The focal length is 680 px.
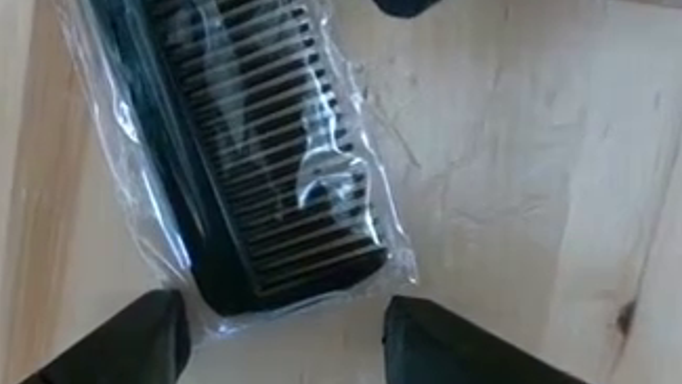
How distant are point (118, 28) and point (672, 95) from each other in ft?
0.23

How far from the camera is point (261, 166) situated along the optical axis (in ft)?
0.28

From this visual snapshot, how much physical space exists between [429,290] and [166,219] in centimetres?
3.5

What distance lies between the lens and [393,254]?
0.295 feet

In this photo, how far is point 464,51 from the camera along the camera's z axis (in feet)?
0.29

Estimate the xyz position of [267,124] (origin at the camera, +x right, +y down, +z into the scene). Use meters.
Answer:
(-0.009, -0.008, 0.085)

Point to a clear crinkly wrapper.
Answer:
[246, 166]

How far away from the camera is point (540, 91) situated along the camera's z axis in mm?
92

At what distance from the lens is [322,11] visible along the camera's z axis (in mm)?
84

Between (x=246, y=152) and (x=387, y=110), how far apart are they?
0.02 metres

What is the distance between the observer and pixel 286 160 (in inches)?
3.37

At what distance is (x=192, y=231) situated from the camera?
84 mm

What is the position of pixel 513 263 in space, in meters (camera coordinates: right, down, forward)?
(0.022, 0.009, 0.094)

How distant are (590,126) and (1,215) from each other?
0.248 ft

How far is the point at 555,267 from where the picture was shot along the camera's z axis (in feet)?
0.31
